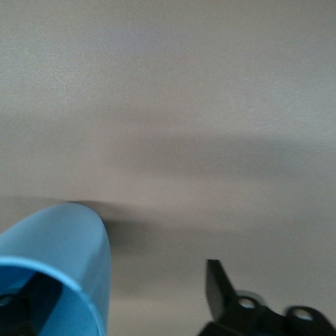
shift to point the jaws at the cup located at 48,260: Left by 0.033 metres, up by 0.028 metres.
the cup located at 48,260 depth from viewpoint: 0.111 metres.
